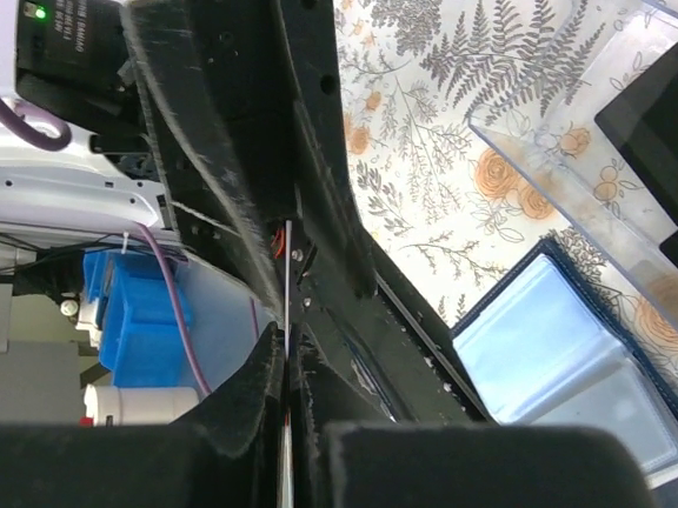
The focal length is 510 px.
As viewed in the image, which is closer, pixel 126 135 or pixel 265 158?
pixel 265 158

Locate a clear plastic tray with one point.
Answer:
(542, 166)

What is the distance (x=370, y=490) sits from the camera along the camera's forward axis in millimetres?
31

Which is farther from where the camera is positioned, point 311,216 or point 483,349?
point 483,349

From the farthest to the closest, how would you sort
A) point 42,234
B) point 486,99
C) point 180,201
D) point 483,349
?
point 42,234, point 486,99, point 483,349, point 180,201

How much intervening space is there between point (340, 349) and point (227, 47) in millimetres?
359

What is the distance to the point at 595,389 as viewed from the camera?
0.288 m

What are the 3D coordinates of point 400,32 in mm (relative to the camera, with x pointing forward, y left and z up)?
(477, -56, 204)

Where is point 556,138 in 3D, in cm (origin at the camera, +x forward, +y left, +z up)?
(33.9, -13.7, 7.4)

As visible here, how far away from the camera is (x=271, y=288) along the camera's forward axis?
174 mm

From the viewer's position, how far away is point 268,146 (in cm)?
20.8

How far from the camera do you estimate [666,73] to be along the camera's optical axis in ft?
0.946

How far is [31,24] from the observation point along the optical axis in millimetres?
229

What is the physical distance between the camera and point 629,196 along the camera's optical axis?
11.76 inches

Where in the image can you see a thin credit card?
(287, 271)

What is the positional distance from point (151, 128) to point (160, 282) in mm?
762

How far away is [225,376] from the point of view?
28.52 inches

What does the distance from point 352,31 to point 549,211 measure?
316 mm

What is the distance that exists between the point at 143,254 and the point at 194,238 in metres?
0.780
